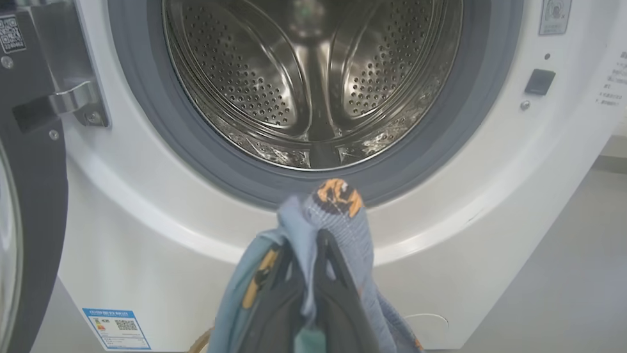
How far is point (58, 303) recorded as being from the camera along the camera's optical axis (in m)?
0.52

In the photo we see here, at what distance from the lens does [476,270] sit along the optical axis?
39.6cm

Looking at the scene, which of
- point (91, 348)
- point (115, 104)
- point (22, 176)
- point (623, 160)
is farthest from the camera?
point (623, 160)

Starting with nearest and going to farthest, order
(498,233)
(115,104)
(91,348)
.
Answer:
(115,104)
(498,233)
(91,348)

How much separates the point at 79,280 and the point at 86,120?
0.686 ft

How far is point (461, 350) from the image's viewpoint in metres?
0.53

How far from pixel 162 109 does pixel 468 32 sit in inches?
10.55

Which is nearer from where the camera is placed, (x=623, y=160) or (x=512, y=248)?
(x=512, y=248)

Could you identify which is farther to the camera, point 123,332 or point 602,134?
point 123,332

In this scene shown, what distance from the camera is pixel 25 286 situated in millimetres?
203

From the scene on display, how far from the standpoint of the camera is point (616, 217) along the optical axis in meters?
0.93

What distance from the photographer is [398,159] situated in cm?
32.9

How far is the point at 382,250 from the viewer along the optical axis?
0.38 meters

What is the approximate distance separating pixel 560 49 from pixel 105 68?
0.37m

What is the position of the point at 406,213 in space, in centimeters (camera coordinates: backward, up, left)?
(-35.3, -4.1, -10.4)

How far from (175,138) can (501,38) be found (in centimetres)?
29.0

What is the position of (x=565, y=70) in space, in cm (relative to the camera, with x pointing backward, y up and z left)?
(-27.4, 9.4, -22.4)

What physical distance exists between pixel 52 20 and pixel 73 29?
0.01 meters

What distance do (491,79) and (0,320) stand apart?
404 millimetres

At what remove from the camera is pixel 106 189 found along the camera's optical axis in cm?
29.3

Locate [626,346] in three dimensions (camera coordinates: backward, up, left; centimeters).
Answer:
(-55.6, -32.2, -59.4)

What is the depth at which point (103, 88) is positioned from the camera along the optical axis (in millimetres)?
251

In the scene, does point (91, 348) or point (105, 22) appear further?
point (91, 348)
